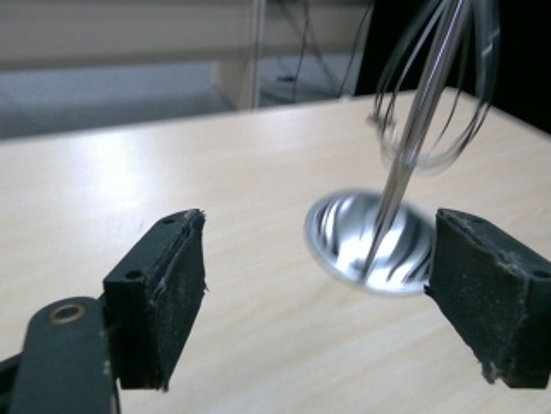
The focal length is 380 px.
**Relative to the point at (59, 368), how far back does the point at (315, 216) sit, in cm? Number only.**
33

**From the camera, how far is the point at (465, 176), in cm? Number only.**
48

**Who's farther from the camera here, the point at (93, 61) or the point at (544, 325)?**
point at (93, 61)

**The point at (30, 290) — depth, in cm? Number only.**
29

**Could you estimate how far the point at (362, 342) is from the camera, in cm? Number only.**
28

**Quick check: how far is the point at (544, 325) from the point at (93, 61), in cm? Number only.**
165

